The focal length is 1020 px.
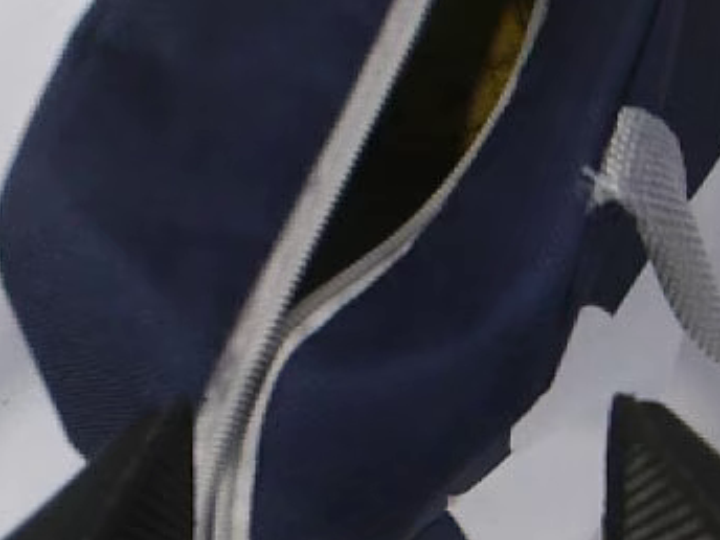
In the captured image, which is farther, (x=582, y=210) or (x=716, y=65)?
(x=716, y=65)

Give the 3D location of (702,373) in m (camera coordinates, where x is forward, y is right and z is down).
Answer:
(0.366, 0.123, 0.037)

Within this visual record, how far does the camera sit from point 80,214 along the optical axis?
0.662 feet

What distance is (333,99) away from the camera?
0.691 feet

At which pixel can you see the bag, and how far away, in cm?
[356,124], 21.0 cm

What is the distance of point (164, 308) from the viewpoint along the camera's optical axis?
7.79 inches

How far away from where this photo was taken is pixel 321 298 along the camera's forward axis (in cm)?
20.0

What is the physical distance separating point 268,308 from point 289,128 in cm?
3.8

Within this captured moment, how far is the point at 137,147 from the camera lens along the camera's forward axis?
204mm

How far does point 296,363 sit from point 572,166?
0.065 m

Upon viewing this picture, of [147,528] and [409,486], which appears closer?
[147,528]

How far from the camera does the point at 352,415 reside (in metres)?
0.193

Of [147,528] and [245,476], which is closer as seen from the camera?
[147,528]

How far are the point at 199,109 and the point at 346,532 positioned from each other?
8.9 centimetres

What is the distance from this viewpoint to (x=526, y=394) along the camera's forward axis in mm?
199

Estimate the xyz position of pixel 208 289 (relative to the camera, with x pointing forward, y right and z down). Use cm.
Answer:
(19.8, -2.9, 0.4)

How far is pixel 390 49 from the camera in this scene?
213 mm
